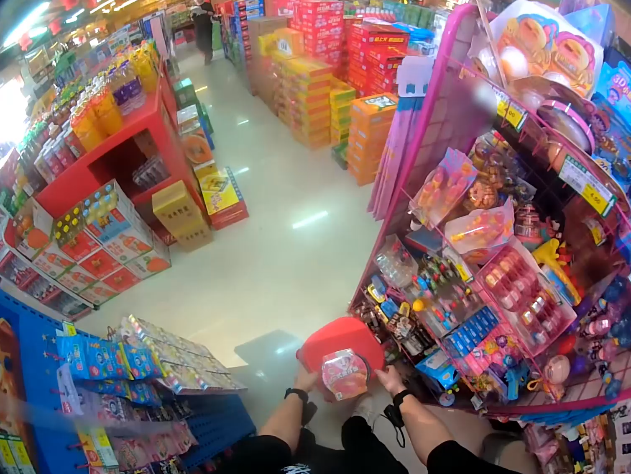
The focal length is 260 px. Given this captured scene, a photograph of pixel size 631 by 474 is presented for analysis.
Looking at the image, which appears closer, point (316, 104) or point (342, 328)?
point (342, 328)

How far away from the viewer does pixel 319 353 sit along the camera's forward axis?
0.867m

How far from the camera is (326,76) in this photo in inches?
62.04

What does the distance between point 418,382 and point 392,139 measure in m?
1.142

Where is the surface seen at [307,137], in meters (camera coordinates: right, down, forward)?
(-0.074, -0.830, 2.044)

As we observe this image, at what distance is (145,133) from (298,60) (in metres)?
1.209

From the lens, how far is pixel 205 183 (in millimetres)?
1711

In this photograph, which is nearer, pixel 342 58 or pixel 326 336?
pixel 326 336

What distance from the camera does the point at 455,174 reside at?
0.463 metres

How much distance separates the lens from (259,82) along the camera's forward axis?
7.618 feet

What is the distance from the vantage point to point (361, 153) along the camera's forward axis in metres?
1.590

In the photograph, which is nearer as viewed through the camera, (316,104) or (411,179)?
(411,179)

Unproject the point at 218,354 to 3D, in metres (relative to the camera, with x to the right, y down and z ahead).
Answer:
(-0.810, 0.973, 1.869)

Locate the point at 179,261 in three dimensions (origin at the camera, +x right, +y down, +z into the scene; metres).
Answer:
(-0.991, 0.172, 1.680)

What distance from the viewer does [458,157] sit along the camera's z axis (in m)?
0.434

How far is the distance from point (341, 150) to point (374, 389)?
1.622m

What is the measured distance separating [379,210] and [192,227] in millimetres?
1276

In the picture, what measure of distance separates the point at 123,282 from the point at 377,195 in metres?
1.819

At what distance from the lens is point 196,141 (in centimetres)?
155.5

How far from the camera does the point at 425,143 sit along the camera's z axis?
18.75 inches

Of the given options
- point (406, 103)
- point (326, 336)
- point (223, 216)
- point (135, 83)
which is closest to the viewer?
point (406, 103)

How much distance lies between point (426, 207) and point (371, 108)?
114.4 centimetres

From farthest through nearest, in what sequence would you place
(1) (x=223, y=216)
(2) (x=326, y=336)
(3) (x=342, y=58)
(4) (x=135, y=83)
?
(3) (x=342, y=58)
(1) (x=223, y=216)
(4) (x=135, y=83)
(2) (x=326, y=336)
